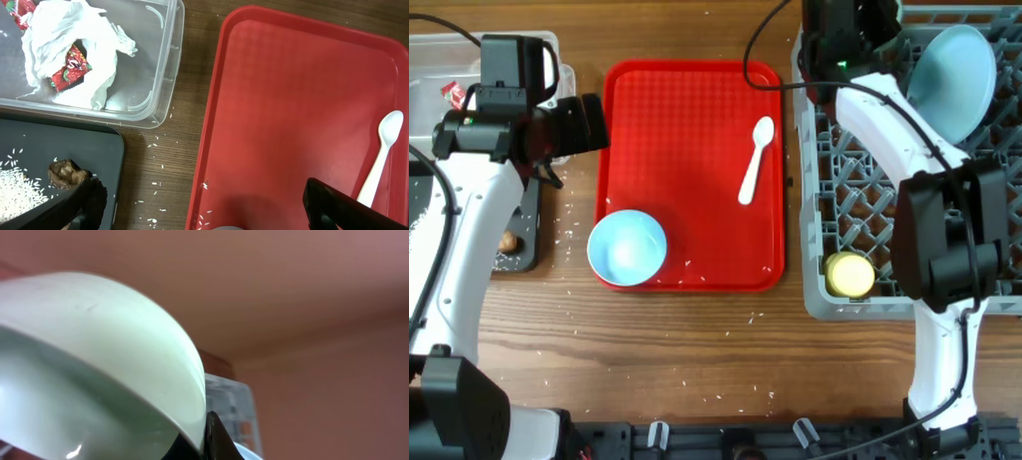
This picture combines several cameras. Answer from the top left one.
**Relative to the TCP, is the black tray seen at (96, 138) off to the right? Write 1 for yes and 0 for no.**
0

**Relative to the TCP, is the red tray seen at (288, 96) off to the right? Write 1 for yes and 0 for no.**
1

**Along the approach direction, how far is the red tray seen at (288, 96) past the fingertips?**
roughly 0.210 m

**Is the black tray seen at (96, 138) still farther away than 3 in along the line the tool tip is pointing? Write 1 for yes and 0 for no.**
1

